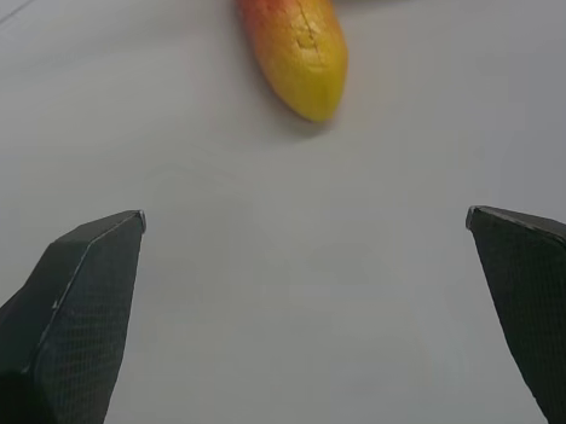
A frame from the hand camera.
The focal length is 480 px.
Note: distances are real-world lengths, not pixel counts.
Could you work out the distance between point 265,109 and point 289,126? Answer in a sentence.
The actual distance between point 265,109 and point 289,126 is close to 1.6 cm.
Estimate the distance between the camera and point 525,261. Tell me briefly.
Point 525,261 appears at a camera distance of 8.4 cm.
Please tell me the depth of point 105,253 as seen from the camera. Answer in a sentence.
In this image, the depth of point 105,253 is roughly 7.7 cm.
